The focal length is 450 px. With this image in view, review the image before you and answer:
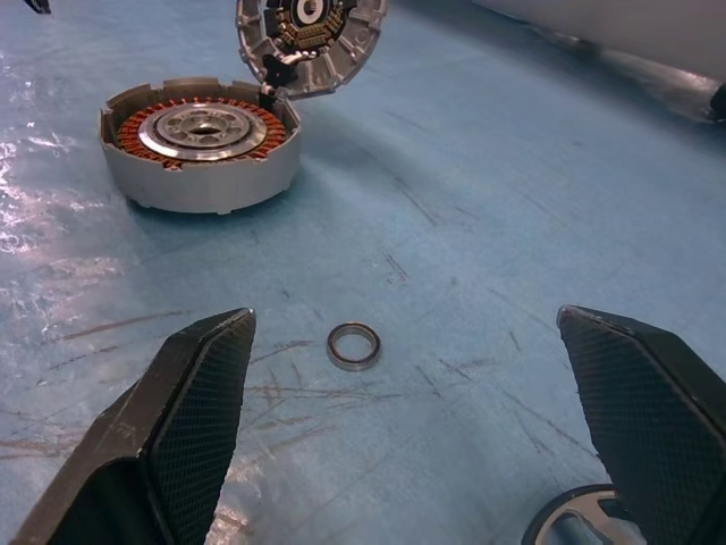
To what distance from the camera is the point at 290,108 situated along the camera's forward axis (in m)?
0.236

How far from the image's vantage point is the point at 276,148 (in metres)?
0.206

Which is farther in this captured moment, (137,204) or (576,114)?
(576,114)

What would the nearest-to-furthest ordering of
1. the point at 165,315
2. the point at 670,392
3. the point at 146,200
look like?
the point at 670,392 → the point at 165,315 → the point at 146,200

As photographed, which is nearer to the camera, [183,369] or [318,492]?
[183,369]

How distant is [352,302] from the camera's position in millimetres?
190

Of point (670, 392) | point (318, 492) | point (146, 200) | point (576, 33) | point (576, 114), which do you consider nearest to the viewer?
point (670, 392)

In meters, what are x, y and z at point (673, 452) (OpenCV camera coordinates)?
(0.046, 0.026, 0.066)

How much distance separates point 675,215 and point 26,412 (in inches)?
13.38

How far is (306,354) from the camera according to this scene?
16.8 centimetres

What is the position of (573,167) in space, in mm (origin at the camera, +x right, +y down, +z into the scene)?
(145, -73, 303)

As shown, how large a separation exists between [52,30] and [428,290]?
385 mm

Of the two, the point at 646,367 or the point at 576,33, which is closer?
the point at 646,367

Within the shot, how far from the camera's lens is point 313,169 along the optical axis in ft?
0.868

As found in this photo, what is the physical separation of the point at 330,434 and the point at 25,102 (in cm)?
29.0

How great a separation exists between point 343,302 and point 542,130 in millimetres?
240

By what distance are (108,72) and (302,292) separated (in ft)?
0.843

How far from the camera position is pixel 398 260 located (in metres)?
0.216

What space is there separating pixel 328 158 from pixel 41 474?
0.208 metres

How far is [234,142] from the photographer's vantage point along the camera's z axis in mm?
215

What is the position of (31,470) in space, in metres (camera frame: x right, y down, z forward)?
(-0.097, 0.058, 0.130)

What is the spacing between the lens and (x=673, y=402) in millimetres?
66

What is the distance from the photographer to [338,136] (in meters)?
0.294
